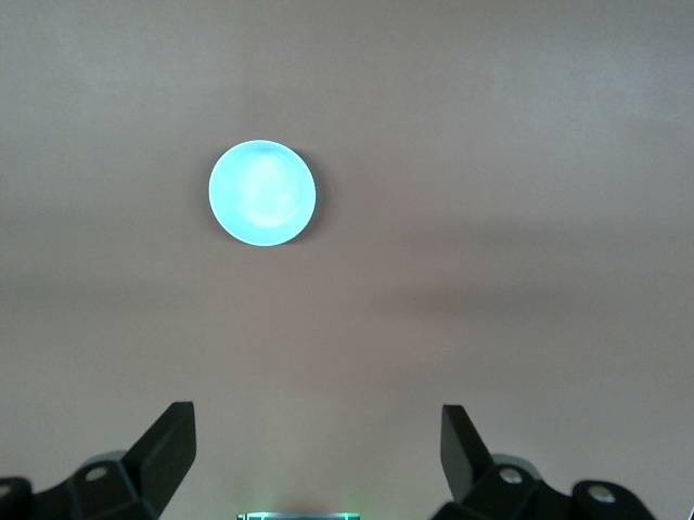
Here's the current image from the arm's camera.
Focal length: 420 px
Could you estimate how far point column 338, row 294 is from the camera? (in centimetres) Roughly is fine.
The depth is 56 cm.
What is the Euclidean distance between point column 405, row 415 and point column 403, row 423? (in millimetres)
The distance is about 13 mm.
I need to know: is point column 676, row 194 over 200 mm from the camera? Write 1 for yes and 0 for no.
1
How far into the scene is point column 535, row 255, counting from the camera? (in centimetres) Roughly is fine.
Estimated at 56 cm.
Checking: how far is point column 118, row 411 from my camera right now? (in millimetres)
Looks like 584 mm.
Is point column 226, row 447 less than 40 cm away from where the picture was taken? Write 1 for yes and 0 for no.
0
